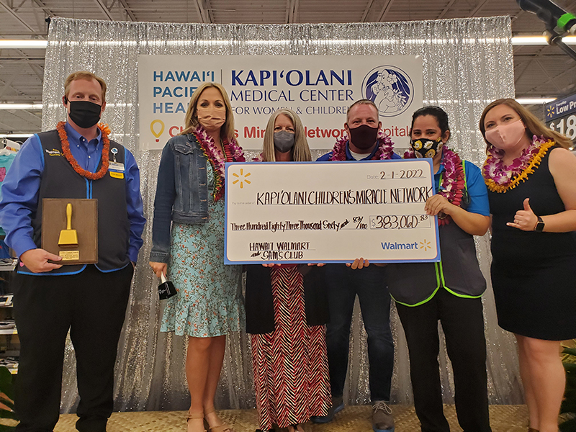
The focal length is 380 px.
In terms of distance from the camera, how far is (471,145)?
2.81 meters

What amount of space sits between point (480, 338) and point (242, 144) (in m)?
1.88

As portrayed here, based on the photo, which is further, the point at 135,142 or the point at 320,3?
the point at 320,3

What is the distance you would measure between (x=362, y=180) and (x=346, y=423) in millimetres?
1455

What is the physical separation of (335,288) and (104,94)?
1.56m

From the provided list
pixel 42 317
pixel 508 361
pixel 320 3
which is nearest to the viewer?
pixel 42 317

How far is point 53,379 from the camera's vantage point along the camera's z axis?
1.74 m

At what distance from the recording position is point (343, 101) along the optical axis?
275cm

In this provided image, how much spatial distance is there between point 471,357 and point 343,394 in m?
1.01

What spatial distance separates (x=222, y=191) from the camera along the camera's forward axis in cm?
196

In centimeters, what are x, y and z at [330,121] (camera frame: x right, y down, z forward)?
(31, -68, 273)

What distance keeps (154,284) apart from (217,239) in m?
0.99

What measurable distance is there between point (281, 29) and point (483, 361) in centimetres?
250

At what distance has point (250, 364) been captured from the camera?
2650 millimetres

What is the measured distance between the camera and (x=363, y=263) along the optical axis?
176 cm

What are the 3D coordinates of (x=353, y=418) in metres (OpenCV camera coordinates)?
(0.40, 1.23, 2.31)

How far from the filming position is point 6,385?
5.77 ft

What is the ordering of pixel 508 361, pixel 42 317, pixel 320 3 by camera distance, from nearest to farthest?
pixel 42 317, pixel 508 361, pixel 320 3

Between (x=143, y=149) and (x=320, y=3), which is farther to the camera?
(x=320, y=3)

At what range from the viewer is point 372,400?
7.20ft

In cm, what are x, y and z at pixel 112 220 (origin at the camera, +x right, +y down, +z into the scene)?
(-83, 2, 181)

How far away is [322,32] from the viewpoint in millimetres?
2840

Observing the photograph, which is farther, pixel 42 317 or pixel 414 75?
pixel 414 75
